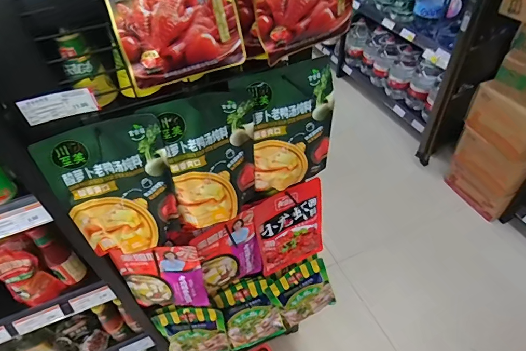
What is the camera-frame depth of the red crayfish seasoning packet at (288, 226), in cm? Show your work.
Opposite edges: (319, 178), (264, 275)
Physical size across the line of sight ≈ 27.3 cm
Size in the image = √((319 - 264)² + (275 - 178)²) = 112 px
Focal length ≈ 360 px
Distance = focal length · physical size / size in the image = 360 · 27.3 / 112 = 87.8 cm
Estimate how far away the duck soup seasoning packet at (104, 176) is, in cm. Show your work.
Opposite edges: (93, 123), (124, 253)
Physical size across the line of sight ≈ 22.5 cm
Size in the image = √((124 - 93)² + (253 - 123)²) = 134 px
Distance = focal length · physical size / size in the image = 360 · 22.5 / 134 = 60.4 cm
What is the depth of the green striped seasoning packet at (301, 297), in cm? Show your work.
Opposite edges: (269, 297), (326, 270)
Physical size across the line of sight ≈ 18.4 cm
Size in the image = √((326 - 269)² + (297 - 270)²) = 63 px
Distance = focal length · physical size / size in the image = 360 · 18.4 / 63 = 105.1 cm
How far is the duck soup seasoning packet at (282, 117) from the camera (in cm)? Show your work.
Opposite edges: (275, 67), (304, 181)
Physical size across the line of sight ≈ 21.4 cm
Size in the image = √((304 - 275)² + (181 - 67)²) = 118 px
Distance = focal length · physical size / size in the image = 360 · 21.4 / 118 = 65.3 cm
